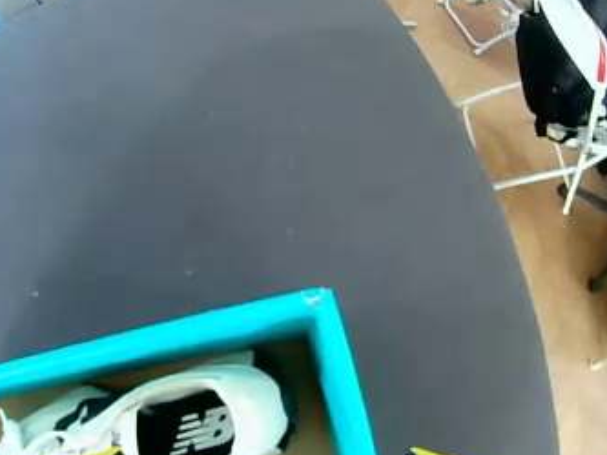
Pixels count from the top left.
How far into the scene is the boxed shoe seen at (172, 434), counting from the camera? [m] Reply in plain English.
Seen from the camera, the boxed shoe seen at (172, 434) lies at a depth of 0.246 m.
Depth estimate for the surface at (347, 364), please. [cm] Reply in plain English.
From the lens, the surface at (347, 364) is about 18.6 cm away.
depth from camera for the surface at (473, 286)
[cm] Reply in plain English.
From the viewpoint of this photo, the surface at (473, 286) is 34.9 cm away.
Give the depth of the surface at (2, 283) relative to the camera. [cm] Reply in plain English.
From the viewpoint of this photo, the surface at (2, 283) is 32.6 cm away.
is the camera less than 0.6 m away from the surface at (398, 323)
yep
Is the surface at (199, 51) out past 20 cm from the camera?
yep
